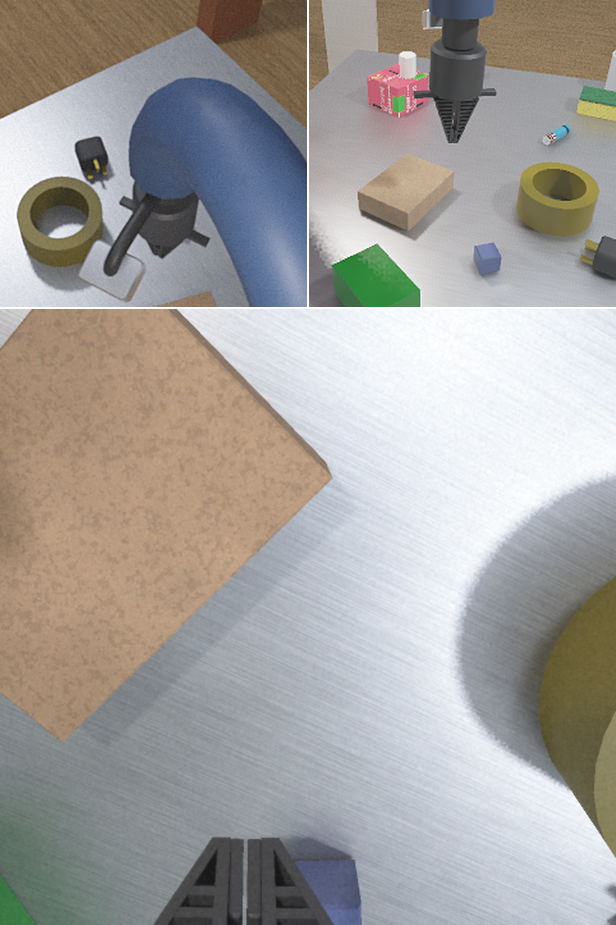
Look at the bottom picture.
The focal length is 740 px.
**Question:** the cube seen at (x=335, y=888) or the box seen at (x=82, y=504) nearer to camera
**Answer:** the box

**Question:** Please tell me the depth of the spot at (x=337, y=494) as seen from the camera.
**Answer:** ~0.237 metres

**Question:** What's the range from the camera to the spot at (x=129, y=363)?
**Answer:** ~0.190 metres

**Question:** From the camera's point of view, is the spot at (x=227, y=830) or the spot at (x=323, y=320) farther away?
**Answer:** the spot at (x=227, y=830)

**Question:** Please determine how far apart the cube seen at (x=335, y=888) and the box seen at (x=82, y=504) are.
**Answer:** ~0.164 metres

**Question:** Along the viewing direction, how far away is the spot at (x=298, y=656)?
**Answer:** ~0.256 metres

